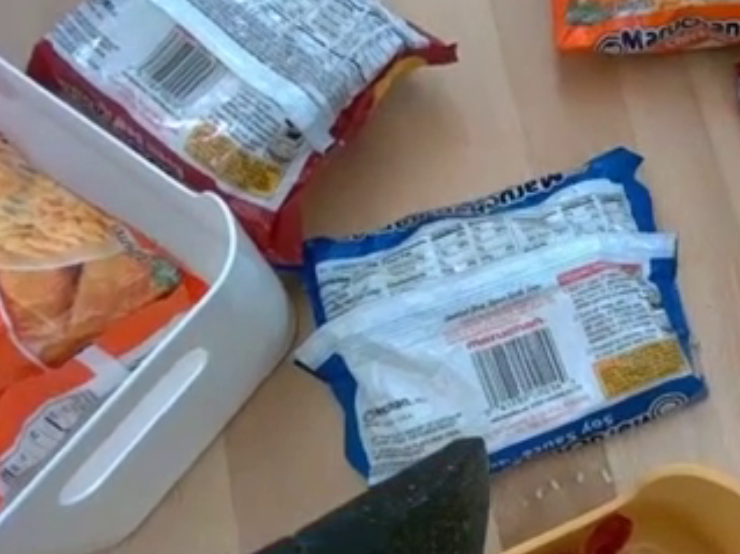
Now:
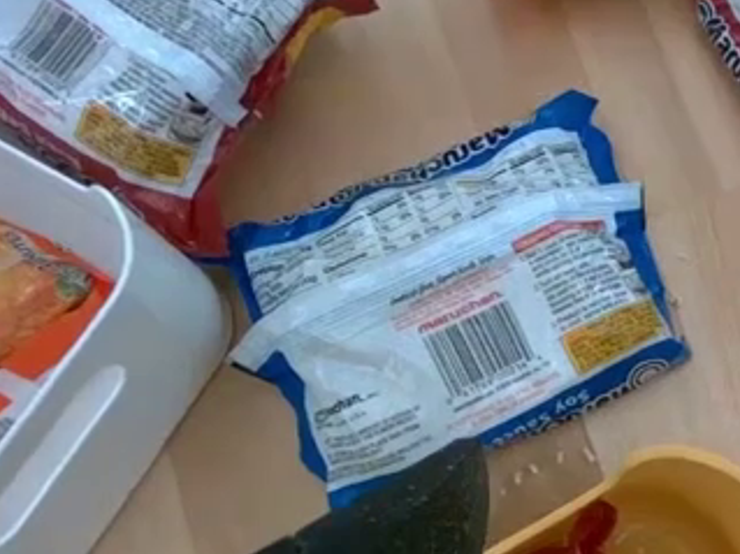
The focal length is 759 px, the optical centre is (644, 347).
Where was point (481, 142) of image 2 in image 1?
[535, 185]
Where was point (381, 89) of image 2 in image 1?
[450, 131]
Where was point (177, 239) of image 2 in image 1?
[259, 245]
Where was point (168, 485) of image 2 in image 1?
[219, 468]
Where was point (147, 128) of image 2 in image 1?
[248, 147]
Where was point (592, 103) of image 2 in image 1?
[638, 160]
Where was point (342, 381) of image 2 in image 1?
[393, 385]
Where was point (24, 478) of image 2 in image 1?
[113, 440]
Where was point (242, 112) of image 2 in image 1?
[330, 140]
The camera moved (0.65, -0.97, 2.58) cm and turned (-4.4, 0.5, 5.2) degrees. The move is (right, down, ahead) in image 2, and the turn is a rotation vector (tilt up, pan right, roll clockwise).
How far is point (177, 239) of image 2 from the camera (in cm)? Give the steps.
Same point in image 1: (259, 245)
Lens distortion: small
Without the rotation = (259, 245) rotated by (4.4, -0.5, -5.2) degrees = (236, 221)
Shift in x = 236 − 177 = 59 px
Pixels from centre = 236 − 644 = -408 px
Depth = (focal length × move right − pixels from centre × move ahead) / shift = (759 × 0.65 − (-408) × 2.58) / 59 = (493.35 − (-1052.64)) / 59 = 1545.99 / 59 = 26.2 cm
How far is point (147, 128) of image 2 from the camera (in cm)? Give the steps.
Same point in image 1: (248, 147)
Lens distortion: small
Without the rotation = (248, 147) rotated by (4.4, -0.5, -5.2) degrees = (211, 121)
Shift in x = 211 − 147 = 64 px
Pixels from centre = 211 − 644 = -433 px
Depth = (focal length × move right − pixels from centre × move ahead) / shift = (759 × 0.65 − (-433) × 2.58) / 64 = (493.35 − (-1117.14)) / 64 = 1610.49 / 64 = 25.2 cm
